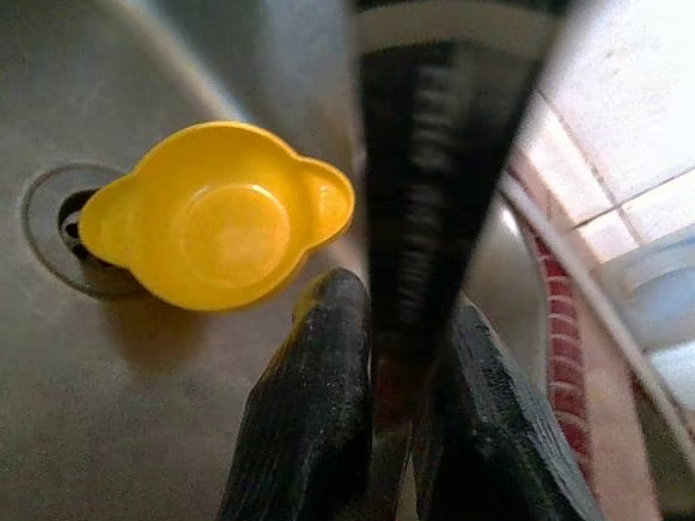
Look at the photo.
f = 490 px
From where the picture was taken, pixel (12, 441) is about 20 cm away.
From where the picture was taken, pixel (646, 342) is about 34 cm away.
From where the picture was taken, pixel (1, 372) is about 21 cm away.
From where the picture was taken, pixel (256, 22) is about 31 cm away.
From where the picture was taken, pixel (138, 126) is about 31 cm away.
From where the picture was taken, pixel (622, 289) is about 33 cm away.
